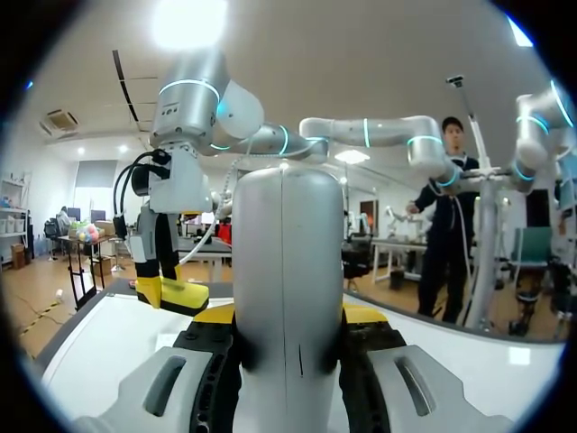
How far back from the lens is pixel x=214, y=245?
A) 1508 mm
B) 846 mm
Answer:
A)
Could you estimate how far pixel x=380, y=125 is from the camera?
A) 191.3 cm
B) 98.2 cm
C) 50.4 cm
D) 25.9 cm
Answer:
C)
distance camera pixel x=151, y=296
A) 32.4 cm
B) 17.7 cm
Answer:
B)
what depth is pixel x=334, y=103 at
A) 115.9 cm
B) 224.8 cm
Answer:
B)
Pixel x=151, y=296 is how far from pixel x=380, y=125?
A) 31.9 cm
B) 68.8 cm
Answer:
B)
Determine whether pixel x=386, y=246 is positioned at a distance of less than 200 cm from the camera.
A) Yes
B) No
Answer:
B)
